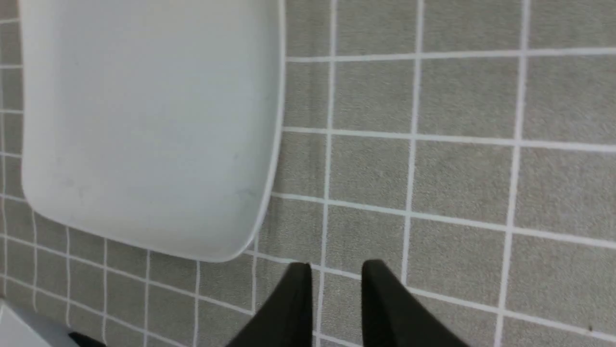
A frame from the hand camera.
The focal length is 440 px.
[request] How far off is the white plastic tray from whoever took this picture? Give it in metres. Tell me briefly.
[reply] I'd say 0.310 meters.
